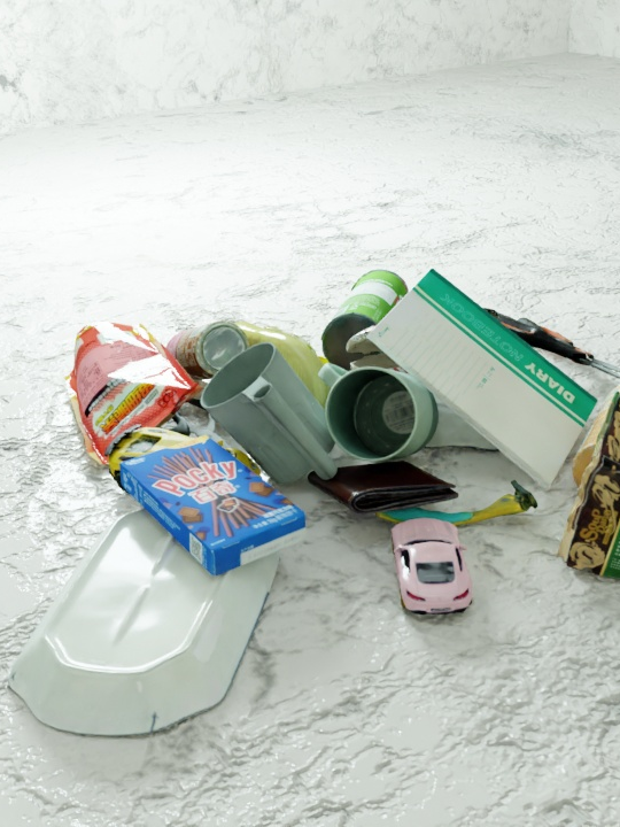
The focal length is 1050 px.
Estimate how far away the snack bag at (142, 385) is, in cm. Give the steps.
Opposite edges: (87, 452), (182, 367)
True span parallel to the image plane ≈ 13.2 cm
Apparent span = √((182 - 87)² + (452 - 367)²) = 127 px
Depth = focal length × true span / apparent span = 1050 × 13.2 / 127 = 109.1 cm
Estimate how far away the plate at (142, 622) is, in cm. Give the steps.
Opposite edges: (144, 511), (54, 729)
True span parallel to the image plane ≈ 17.7 cm
Apparent span = √((144 - 54)² + (729 - 511)²) = 236 px
Depth = focal length × true span / apparent span = 1050 × 17.7 / 236 = 78.8 cm
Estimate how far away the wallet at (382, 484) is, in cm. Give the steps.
Opposite edges: (307, 476), (457, 495)
True span parallel to the image plane ≈ 13.0 cm
Apparent span = √((457 - 307)² + (495 - 476)²) = 151 px
Depth = focal length × true span / apparent span = 1050 × 13.0 / 151 = 90.4 cm
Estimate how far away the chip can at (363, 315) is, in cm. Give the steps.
Opposite edges: (391, 271), (330, 363)
True span parallel to the image plane ≈ 12.4 cm
Apparent span = √((391 - 330)² + (363 - 271)²) = 110 px
Depth = focal length × true span / apparent span = 1050 × 12.4 / 110 = 118.4 cm
